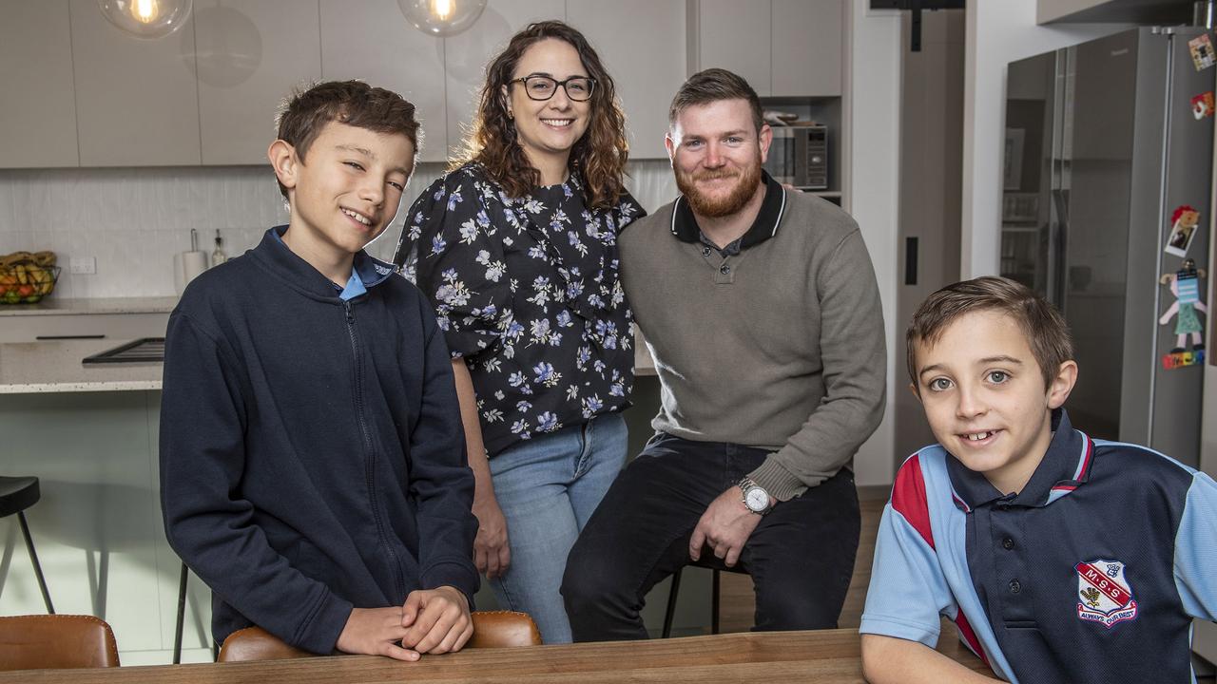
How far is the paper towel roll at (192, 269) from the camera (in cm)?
462.1
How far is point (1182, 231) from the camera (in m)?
2.566
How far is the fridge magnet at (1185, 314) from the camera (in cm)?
260.4
